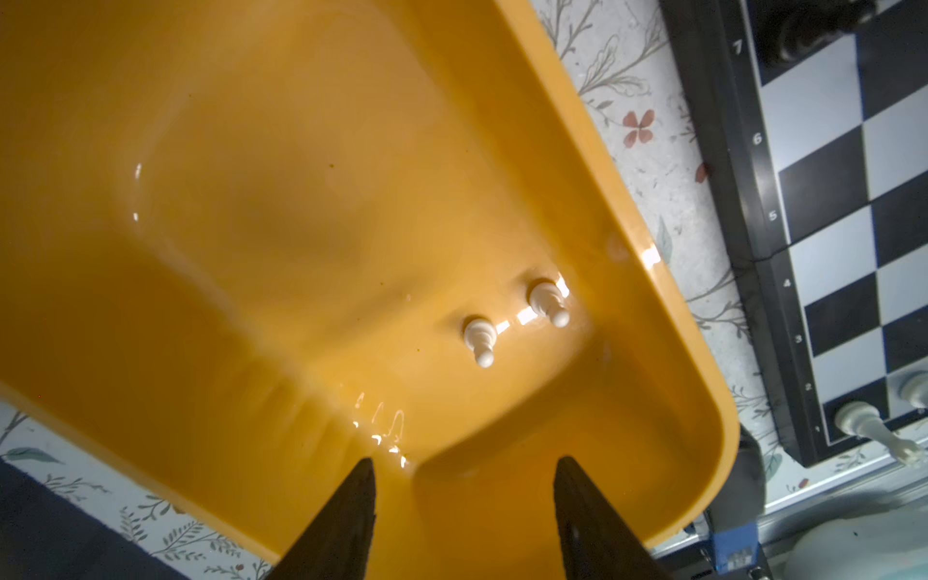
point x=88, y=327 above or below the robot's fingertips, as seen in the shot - above
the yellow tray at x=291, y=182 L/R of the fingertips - left
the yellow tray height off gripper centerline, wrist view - up by 6.5 centimeters
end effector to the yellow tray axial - 7.6 centimeters
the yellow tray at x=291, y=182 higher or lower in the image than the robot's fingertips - higher
